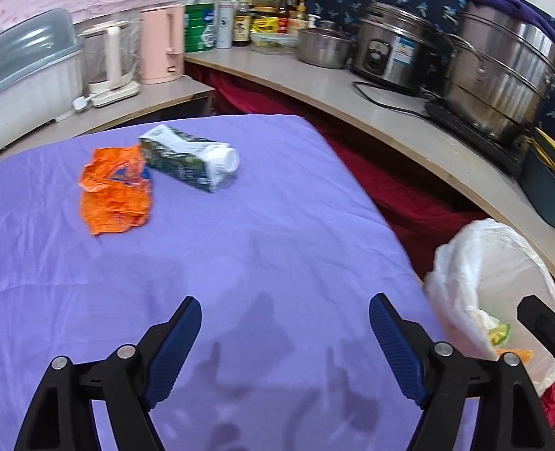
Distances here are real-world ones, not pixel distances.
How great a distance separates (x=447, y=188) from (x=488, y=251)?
186 mm

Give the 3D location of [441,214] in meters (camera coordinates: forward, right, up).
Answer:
(0.432, 0.316, 0.022)

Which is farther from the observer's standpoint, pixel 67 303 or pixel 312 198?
pixel 312 198

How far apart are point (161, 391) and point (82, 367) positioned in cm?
3.1

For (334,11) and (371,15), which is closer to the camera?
(371,15)

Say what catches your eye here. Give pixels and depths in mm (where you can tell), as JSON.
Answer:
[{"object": "purple-covered table", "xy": [240, 256], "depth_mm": 241}, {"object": "green-and-white drink carton", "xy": [189, 159], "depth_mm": 272}, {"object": "lidded plastic box", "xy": [15, 78]}, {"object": "bin", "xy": [491, 282], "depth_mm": 330}, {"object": "pink kettle", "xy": [160, 44], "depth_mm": 551}, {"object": "curved counter", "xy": [346, 92], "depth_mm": 533}]

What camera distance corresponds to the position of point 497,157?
1.342 ft

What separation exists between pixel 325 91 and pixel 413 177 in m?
0.268

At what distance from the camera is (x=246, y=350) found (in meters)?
0.182

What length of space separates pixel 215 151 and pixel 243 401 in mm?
244

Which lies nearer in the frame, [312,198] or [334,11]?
[312,198]

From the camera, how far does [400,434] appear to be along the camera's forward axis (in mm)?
141

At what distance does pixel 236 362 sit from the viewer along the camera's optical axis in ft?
0.572

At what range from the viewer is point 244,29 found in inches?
30.52

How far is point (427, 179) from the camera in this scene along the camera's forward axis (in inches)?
18.77

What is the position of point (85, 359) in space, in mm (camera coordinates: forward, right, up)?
(146, -154, -107)

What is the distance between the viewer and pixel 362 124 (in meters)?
0.424

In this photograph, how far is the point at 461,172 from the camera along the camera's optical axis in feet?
1.185
